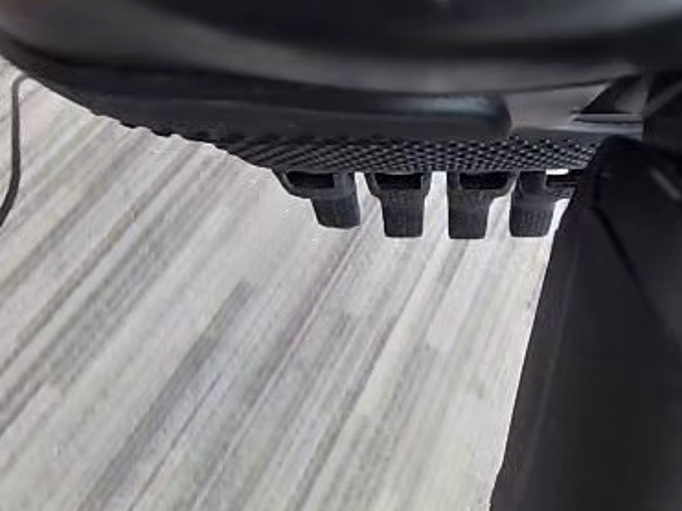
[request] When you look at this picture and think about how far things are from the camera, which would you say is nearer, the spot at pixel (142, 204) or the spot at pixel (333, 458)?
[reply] spot at pixel (333, 458)
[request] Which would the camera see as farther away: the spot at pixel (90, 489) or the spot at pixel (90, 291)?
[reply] spot at pixel (90, 291)
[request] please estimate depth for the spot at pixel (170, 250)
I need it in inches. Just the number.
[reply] 28.6
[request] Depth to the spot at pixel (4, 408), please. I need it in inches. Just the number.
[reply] 25.3
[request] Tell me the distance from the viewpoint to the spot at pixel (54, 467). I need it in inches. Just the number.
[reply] 24.3
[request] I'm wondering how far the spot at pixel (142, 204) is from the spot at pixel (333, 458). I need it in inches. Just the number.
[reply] 15.7
